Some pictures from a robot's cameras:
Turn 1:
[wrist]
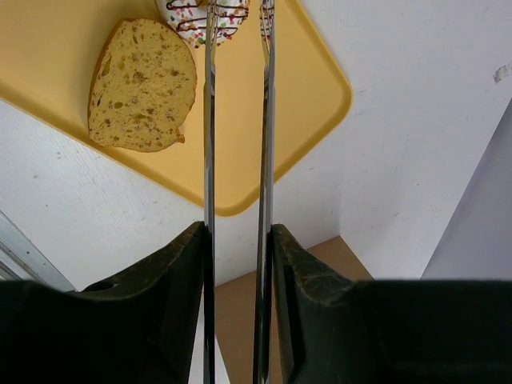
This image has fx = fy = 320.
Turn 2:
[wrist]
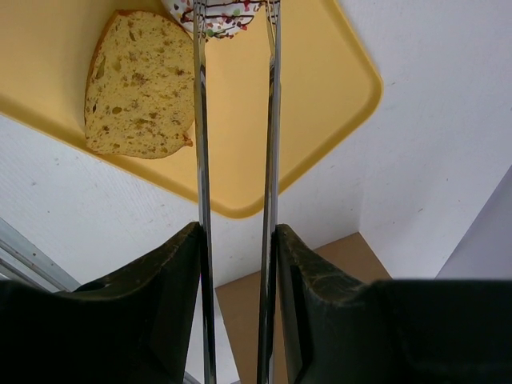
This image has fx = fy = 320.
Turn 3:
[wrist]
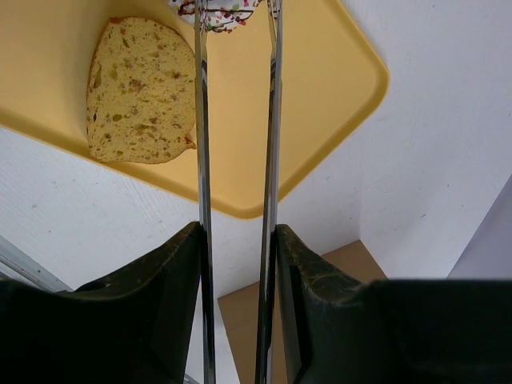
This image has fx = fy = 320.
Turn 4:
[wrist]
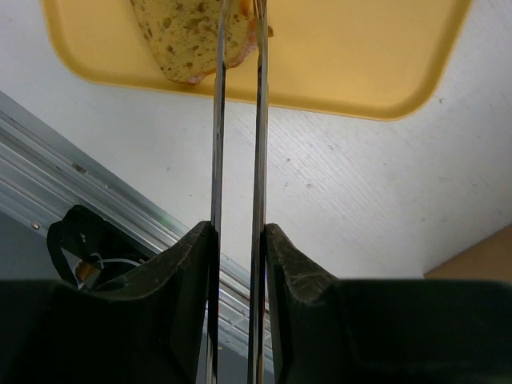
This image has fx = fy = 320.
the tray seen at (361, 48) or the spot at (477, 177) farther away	spot at (477, 177)
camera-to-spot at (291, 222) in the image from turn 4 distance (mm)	339
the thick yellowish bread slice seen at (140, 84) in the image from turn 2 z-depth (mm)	221
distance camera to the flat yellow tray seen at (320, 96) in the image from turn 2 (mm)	311
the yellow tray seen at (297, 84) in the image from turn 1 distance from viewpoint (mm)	337
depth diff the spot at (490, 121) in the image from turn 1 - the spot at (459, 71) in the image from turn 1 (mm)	96
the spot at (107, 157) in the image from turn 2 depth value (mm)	280
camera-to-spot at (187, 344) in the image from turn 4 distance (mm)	86
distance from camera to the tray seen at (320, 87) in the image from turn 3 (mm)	299
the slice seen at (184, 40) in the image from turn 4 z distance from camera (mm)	228
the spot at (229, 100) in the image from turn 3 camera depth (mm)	278
